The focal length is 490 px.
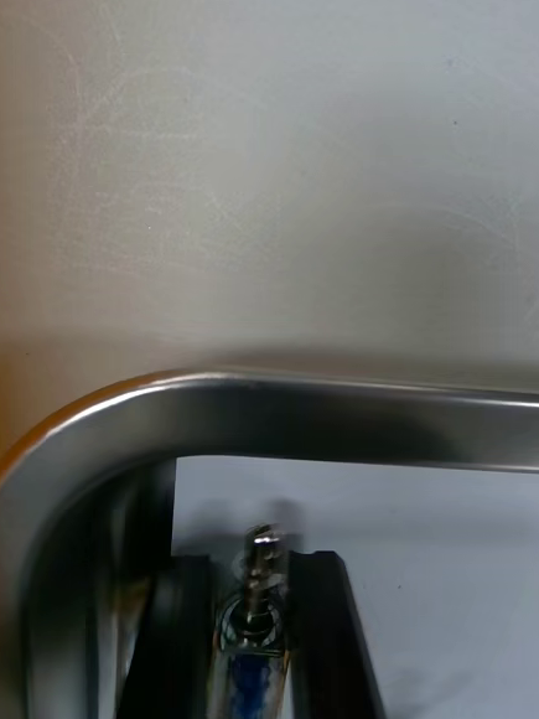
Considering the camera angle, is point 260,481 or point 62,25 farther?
point 260,481

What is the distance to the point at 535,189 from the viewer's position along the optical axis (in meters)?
0.091

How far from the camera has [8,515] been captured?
69 millimetres

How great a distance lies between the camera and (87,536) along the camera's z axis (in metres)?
0.088

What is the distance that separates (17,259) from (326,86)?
0.063 meters

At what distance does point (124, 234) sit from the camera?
8.6cm

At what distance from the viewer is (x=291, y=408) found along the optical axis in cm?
6.7

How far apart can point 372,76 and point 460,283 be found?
0.041m

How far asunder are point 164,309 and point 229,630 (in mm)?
63

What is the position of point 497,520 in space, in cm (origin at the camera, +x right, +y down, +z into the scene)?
(5.1, 3.6, 11.2)

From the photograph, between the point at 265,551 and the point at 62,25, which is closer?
the point at 62,25

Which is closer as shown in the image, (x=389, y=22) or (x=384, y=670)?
(x=389, y=22)

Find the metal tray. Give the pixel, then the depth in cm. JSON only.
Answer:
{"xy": [275, 419], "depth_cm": 6.8}

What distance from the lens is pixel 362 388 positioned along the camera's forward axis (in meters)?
0.067

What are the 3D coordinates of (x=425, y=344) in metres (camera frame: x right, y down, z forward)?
(0.031, -0.003, 0.098)

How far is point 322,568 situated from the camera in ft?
0.325

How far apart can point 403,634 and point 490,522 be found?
0.035m

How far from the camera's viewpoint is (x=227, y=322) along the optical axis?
0.093 m
